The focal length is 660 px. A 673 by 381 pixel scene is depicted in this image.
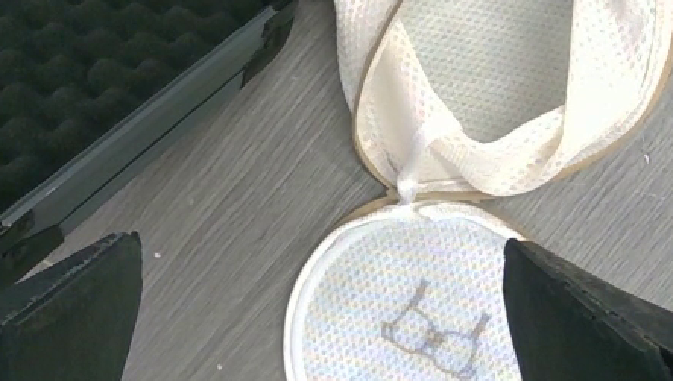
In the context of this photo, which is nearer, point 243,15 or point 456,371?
point 243,15

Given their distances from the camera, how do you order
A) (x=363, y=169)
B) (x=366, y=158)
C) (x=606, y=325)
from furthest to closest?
(x=363, y=169), (x=366, y=158), (x=606, y=325)

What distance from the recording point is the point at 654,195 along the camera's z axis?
0.352 metres

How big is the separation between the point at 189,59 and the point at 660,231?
0.259 meters

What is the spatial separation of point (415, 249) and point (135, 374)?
175mm

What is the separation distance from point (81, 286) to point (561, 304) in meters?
0.082

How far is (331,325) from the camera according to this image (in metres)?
0.361

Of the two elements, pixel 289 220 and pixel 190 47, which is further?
pixel 289 220

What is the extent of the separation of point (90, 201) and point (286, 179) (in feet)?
0.443

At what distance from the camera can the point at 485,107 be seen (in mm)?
365

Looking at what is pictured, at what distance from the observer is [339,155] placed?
372 mm

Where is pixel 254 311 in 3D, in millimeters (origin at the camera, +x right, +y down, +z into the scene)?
(-46, 68, 373)

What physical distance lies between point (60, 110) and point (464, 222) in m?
0.211

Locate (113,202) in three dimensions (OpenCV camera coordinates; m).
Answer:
(-0.131, 0.007, 0.384)

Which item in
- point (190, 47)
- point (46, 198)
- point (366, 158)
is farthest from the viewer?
point (366, 158)

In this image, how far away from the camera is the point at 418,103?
0.297 meters

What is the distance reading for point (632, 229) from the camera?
1.157ft

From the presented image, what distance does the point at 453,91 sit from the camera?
14.44 inches

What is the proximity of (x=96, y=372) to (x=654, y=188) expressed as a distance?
0.318m

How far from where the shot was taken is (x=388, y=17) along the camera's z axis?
0.286 meters

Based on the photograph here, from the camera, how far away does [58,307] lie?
10.3 cm

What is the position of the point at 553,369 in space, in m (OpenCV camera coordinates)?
(0.038, 0.031, 0.116)
